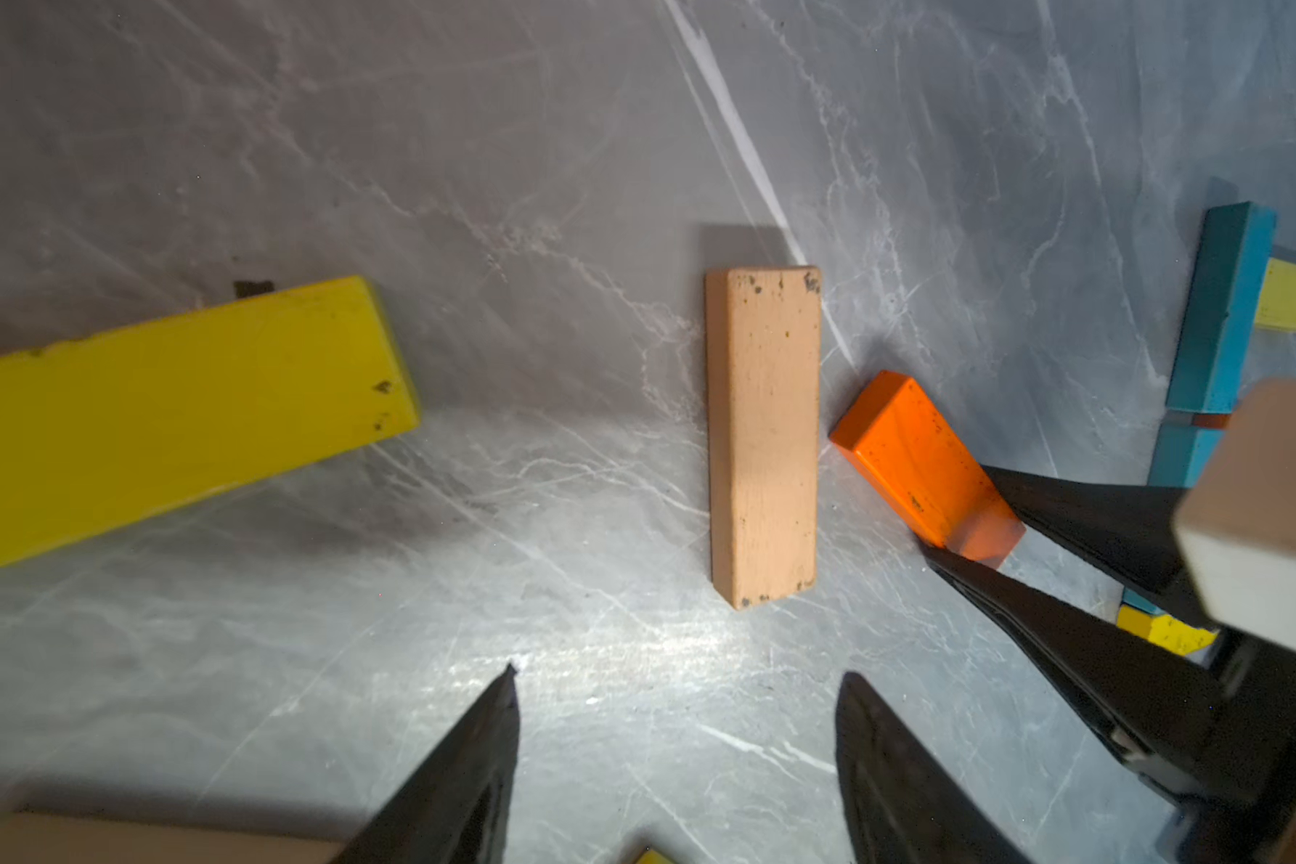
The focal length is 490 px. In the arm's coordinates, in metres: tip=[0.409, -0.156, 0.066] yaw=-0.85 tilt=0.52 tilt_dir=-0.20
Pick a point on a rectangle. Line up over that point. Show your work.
Rectangle: pixel (762, 303)
Going straight down, the gripper lands at: (612, 588)
Gap right in the picture ≈ 0.038 m
Gap up in the picture ≈ 0.073 m
Picture right, in the arm's axes = (cos(yaw), sin(yaw)) = (cos(-0.85), sin(-0.85)) = (0.660, -0.751)
Picture up, in the arm's axes = (-sin(yaw), cos(yaw)) = (0.751, 0.660)
Move = gap right * picture right + gap up * picture up = 0.038 * (0.660, -0.751) + 0.073 * (0.751, 0.660) = (0.080, 0.020) m
New position = tip + move = (0.409, -0.156) + (0.080, 0.020) = (0.489, -0.136) m
Distance to move = sqrt(0.080^2 + 0.020^2) = 0.082 m
Lined up to begin with (within 0.02 m)? 0.082 >= 0.02, so no
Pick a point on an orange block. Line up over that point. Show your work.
Orange block: pixel (893, 434)
Going straight down, the gripper lands at: (612, 588)
Gap right in the picture ≈ 0.090 m
Gap up in the picture ≈ 0.036 m
Picture right, in the arm's axes = (cos(yaw), sin(yaw)) = (cos(-0.85), sin(-0.85)) = (0.660, -0.751)
Picture up, in the arm's axes = (-sin(yaw), cos(yaw)) = (0.751, 0.660)
Move = gap right * picture right + gap up * picture up = 0.090 * (0.660, -0.751) + 0.036 * (0.751, 0.660) = (0.086, -0.044) m
New position = tip + move = (0.409, -0.156) + (0.086, -0.044) = (0.495, -0.200) m
Distance to move = sqrt(0.086^2 + (-0.044)^2) = 0.097 m
Lined up to begin with (within 0.02 m)? 0.097 >= 0.02, so no
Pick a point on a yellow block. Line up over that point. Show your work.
Yellow block: pixel (157, 412)
Going straight down, the gripper lands at: (612, 588)
Gap right in the picture ≈ -0.083 m
Gap up in the picture ≈ 0.054 m
Picture right, in the arm's axes = (cos(yaw), sin(yaw)) = (cos(-0.85), sin(-0.85)) = (0.660, -0.751)
Picture up, in the arm's axes = (-sin(yaw), cos(yaw)) = (0.751, 0.660)
Move = gap right * picture right + gap up * picture up = -0.083 * (0.660, -0.751) + 0.054 * (0.751, 0.660) = (-0.014, 0.098) m
New position = tip + move = (0.409, -0.156) + (-0.014, 0.098) = (0.395, -0.058) m
Distance to move = sqrt((-0.014)^2 + 0.098^2) = 0.099 m
Lined up to begin with (within 0.02 m)? 0.099 >= 0.02, so no
